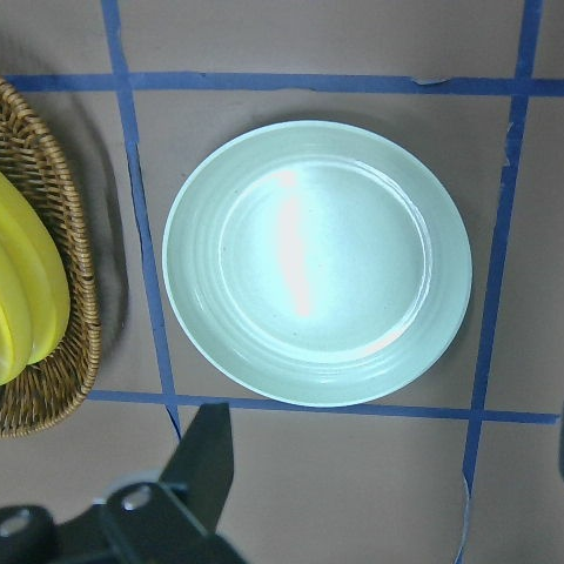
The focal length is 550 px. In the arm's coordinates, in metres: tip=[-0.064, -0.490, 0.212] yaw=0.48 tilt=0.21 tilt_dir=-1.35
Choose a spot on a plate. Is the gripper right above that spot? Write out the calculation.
Plate: pixel (316, 257)
Where the gripper would land: (397, 214)
Offset right in the image ≈ -0.053 m
Offset up in the image ≈ -0.031 m
Image right, in the arm's axes = (cos(yaw), sin(yaw)) = (cos(0.48), sin(0.48)) = (0.887, 0.462)
Image up, in the arm's axes = (-sin(yaw), cos(yaw)) = (-0.462, 0.887)
Move = offset right × image right + offset up × image up = -0.053 × (0.887, 0.462) + (-0.031) × (-0.462, 0.887) = (-0.033, -0.052) m
Target = tip + move = (-0.064, -0.490) + (-0.033, -0.052) = (-0.097, -0.542) m
Length of the move = √((-0.033)² + (-0.052)²) = 0.062 m
Lined up (within 0.02 m)? 0.062 ≥ 0.02, so no
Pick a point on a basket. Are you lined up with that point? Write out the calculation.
Basket: pixel (11, 135)
Where the gripper would land: (397, 214)
Offset right in the image ≈ -0.239 m
Offset up in the image ≈ 0.051 m
Image right, in the arm's axes = (cos(yaw), sin(yaw)) = (cos(0.48), sin(0.48)) = (0.887, 0.462)
Image up, in the arm's axes = (-sin(yaw), cos(yaw)) = (-0.462, 0.887)
Move = offset right × image right + offset up × image up = -0.239 × (0.887, 0.462) + 0.051 × (-0.462, 0.887) = (-0.236, -0.065) m
Target = tip + move = (-0.064, -0.490) + (-0.236, -0.065) = (-0.300, -0.555) m
Length of the move = √((-0.236)² + (-0.065)²) = 0.245 m
Lined up (within 0.02 m)? 0.245 ≥ 0.02, so no
